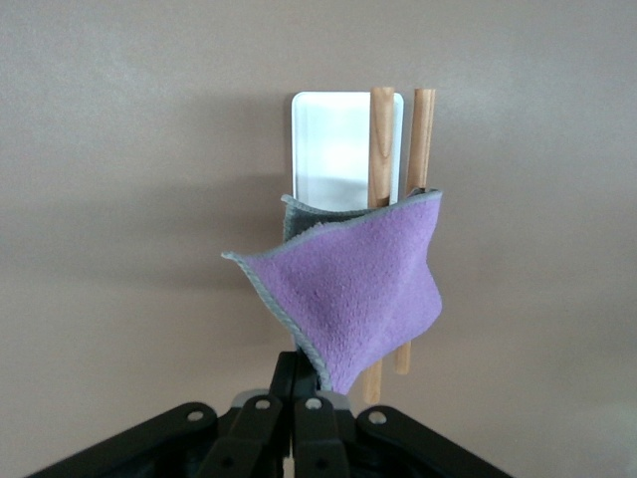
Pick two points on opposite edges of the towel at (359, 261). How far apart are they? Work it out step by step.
Real size ≈ 8.3 cm
Edge pixels: (320, 209), (416, 336)
Size in pixels = √((416 - 320)² + (336 - 209)²) = 159 px
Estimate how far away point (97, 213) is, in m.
0.339
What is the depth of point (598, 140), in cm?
44.1
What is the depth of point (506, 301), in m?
0.486
